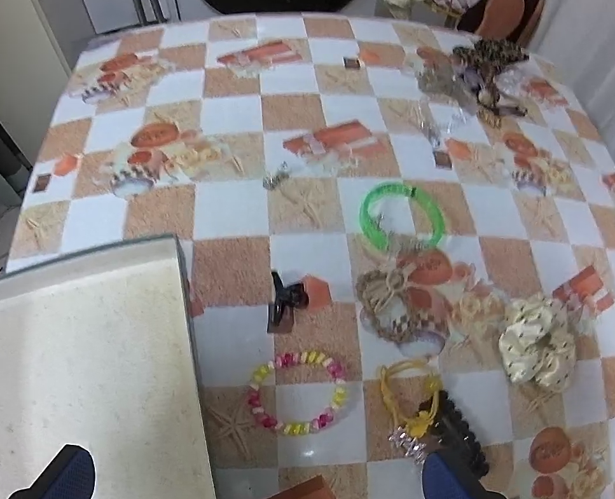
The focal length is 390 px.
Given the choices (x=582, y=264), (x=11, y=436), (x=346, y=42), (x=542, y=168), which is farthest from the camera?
(x=346, y=42)

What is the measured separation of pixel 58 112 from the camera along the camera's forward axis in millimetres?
415

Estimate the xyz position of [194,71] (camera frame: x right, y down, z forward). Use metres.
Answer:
(-0.131, -0.233, 0.449)

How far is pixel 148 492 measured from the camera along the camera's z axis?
0.736ft

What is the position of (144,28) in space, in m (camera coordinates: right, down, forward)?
(-0.231, -0.359, 0.505)

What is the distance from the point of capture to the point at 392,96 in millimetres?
449

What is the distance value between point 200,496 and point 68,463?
19.3 cm

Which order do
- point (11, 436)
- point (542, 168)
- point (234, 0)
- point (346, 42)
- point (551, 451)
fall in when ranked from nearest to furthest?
point (11, 436) → point (551, 451) → point (542, 168) → point (346, 42) → point (234, 0)

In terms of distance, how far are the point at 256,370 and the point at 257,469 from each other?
75mm

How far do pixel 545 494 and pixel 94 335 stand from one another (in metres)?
0.41

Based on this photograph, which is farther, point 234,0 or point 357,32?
point 234,0

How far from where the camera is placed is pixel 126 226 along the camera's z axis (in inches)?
13.27

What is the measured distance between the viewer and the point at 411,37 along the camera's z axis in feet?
1.71

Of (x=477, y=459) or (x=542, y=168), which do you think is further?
(x=542, y=168)

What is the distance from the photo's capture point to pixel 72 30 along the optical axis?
31.16 inches

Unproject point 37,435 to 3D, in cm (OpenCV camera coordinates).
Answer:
(-21.5, 14.0, 23.1)

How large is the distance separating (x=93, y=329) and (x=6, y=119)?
0.96 meters

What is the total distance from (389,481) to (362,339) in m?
0.11

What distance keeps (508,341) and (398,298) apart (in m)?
0.10

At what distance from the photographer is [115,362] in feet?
0.89

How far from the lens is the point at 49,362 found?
0.26 metres

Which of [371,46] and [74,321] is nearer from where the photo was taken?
[74,321]

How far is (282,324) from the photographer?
30.3 centimetres
